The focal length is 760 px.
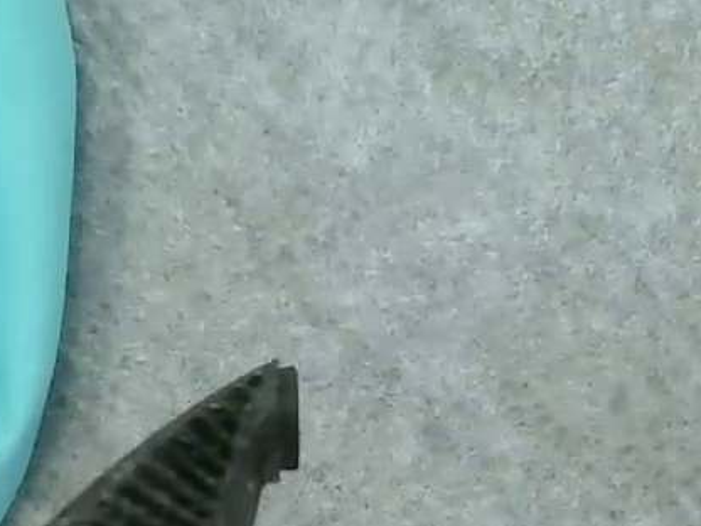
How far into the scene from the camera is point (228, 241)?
0.680 ft

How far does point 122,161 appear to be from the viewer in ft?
0.666

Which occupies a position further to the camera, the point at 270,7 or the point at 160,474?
the point at 270,7

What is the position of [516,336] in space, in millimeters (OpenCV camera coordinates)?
(47, 21, 216)

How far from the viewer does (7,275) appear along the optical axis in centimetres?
20.3

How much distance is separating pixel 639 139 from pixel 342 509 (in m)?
0.133

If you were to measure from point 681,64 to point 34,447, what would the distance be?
0.675 ft

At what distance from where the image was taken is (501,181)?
21.1 cm

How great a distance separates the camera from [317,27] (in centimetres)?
20.3

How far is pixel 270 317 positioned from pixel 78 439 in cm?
6.3

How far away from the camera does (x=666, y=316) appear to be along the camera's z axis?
0.219 metres

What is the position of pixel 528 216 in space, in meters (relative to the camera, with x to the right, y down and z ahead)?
(0.049, -0.013, 0.213)

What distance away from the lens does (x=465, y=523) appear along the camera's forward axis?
0.729 feet

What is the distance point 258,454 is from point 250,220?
10.4 centimetres

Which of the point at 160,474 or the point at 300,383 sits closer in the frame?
the point at 160,474

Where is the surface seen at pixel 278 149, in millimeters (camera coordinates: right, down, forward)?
(-19, -30, 206)

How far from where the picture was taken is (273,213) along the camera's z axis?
0.680 feet

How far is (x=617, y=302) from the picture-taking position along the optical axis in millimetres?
218

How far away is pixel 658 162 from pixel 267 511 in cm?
14.7

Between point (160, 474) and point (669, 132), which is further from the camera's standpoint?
point (669, 132)

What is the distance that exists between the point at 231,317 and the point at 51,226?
0.174 feet
